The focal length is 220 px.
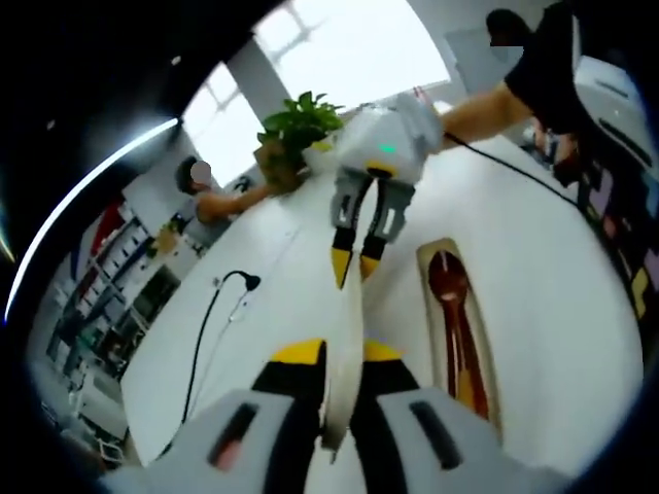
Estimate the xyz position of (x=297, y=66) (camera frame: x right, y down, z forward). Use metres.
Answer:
(-0.460, -2.102, 1.867)

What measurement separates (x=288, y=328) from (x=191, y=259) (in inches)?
100.98

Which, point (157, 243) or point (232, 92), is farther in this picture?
point (232, 92)

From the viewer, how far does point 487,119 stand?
0.744 feet

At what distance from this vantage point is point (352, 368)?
7.3 centimetres

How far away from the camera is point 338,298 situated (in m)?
0.281

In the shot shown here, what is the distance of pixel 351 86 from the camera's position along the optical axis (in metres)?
1.925

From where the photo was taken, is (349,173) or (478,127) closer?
(349,173)

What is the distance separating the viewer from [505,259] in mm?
192

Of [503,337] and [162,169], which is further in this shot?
[162,169]

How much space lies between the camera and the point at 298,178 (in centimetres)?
89.7

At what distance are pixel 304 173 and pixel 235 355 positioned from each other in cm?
85.0

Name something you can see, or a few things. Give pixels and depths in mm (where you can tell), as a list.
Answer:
- potted plant [299, 129]: 773 mm
- case [437, 330]: 180 mm
- cable [202, 330]
- person [206, 201]
- white table [556, 288]

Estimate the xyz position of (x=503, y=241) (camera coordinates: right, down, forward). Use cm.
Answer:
(20.8, -0.5, 21.1)

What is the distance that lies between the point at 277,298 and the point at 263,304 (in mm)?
33

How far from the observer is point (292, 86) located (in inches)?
81.60

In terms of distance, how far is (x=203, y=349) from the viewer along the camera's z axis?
32.2 cm

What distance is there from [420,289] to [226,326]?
0.340 m
